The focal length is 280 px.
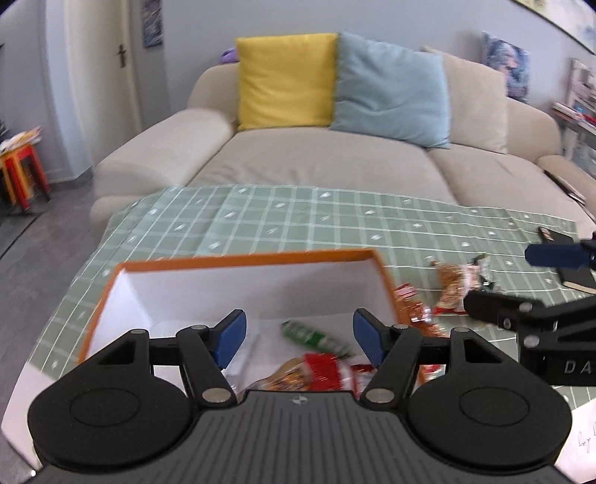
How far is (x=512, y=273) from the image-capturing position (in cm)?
41.3

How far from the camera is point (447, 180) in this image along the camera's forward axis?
2.356 feet

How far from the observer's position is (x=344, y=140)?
85.2cm

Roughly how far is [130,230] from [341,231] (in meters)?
0.432

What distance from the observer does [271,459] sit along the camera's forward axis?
0.135ft

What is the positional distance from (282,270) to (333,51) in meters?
0.932

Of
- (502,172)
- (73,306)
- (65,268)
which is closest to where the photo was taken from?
(73,306)

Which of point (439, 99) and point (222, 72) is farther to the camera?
point (222, 72)

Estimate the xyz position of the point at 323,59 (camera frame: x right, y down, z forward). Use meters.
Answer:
(0.088, -0.695, 0.849)

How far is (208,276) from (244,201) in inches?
12.56

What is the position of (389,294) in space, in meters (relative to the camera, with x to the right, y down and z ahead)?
(0.086, 0.044, 0.253)

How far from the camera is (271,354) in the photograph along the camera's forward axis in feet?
1.034

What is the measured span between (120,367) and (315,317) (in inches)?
12.00

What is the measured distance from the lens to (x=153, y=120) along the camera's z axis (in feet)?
7.511

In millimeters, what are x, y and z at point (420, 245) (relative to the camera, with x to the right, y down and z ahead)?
(223, -6, 477)

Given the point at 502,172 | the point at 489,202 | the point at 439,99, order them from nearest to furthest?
the point at 489,202
the point at 502,172
the point at 439,99

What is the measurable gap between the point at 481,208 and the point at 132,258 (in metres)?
0.786

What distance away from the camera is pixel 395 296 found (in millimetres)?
240

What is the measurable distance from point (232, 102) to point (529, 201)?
3.828 feet

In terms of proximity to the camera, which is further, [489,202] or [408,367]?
[489,202]

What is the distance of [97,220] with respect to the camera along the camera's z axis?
0.629 metres

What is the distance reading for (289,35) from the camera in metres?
0.838
